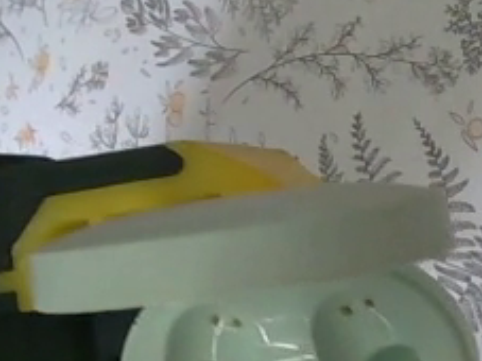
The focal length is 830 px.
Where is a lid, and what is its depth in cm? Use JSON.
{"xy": [323, 232], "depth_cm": 9.5}
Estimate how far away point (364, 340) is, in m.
0.13
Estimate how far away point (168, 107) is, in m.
0.43
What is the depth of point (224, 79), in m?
0.40
